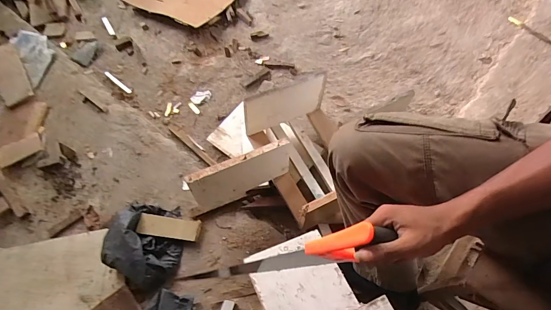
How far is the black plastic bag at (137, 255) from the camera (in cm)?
89.5
